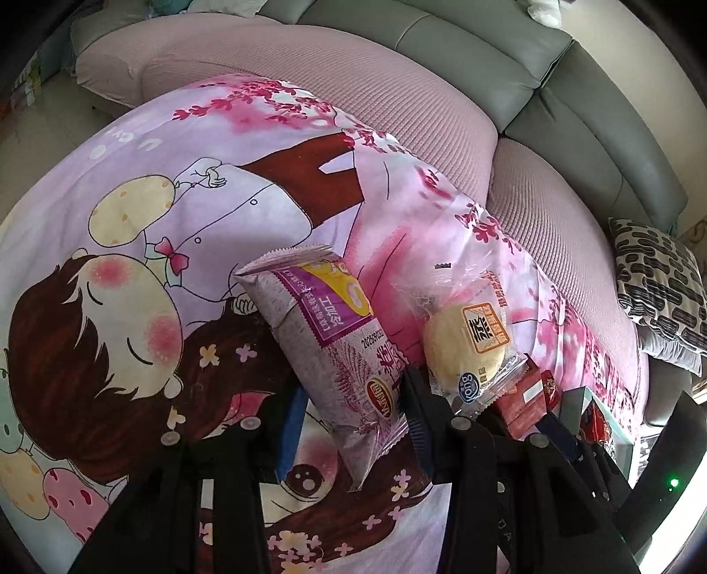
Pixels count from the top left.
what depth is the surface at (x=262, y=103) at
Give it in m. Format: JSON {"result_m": 0.213}
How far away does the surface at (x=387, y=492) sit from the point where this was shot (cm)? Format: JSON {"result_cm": 13.1}
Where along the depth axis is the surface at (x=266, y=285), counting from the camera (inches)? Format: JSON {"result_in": 3.9}
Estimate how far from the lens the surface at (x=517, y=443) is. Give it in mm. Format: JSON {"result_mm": 67}
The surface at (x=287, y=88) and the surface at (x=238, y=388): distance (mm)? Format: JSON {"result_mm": 324}
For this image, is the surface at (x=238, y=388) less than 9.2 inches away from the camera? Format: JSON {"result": true}
